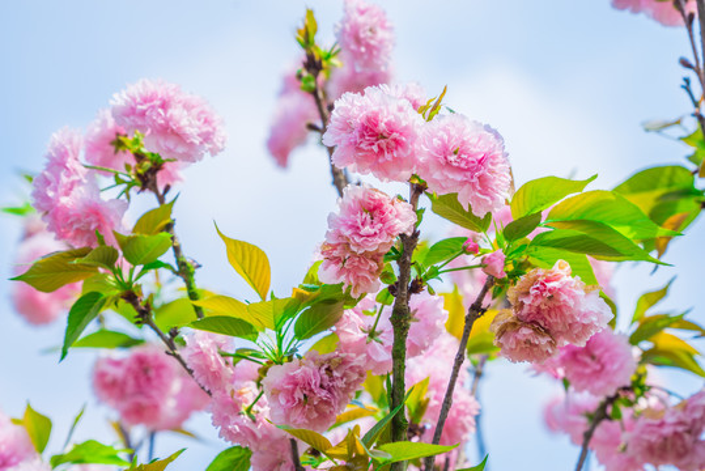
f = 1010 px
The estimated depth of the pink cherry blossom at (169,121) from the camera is 49.6 cm.
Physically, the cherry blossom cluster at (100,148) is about 9.8 cm in length.
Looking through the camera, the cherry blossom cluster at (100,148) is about 52.9 cm away.
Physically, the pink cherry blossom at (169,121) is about 6.0 cm in length.
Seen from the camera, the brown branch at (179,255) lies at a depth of 51.1 cm.
